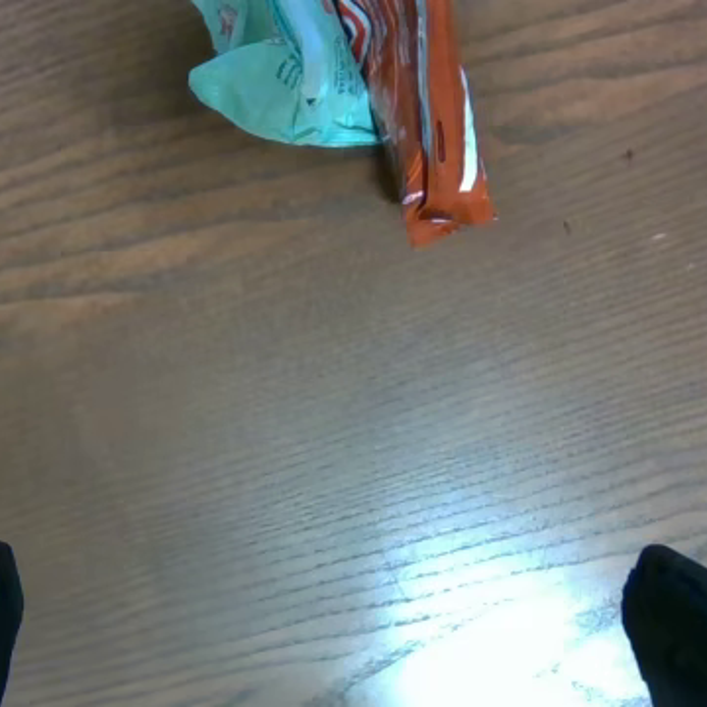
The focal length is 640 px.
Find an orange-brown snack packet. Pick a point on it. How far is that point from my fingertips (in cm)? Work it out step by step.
Where the fingertips would meet: pixel (309, 580), depth ≈ 9.5 cm
Orange-brown snack packet: pixel (401, 32), depth ≈ 23.5 cm
Ahead = object depth - fingertip depth = 23.5 - 9.5 = 14.0 cm
Right of the fingertips ≈ 3.3 cm
Down from the fingertips ≈ -15.3 cm
Distance = sqrt(ahead^2 + right^2 + down^2) = sqrt(14.0^2 + 3.3^2 + (-15.3)^2) = 21.0 cm
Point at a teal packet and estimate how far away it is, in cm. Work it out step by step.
Position in the image: (279, 81)
Edges: (191, 73), (360, 73)
Size in pixels = 360 - 191 = 169 px
Real size ≈ 6.4 cm
Depth = focal length * real size / size in pixels = 640 * 6.4 / 169 = 24.2 cm
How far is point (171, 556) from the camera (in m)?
0.279
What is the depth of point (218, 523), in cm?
27.7
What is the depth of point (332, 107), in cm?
23.9
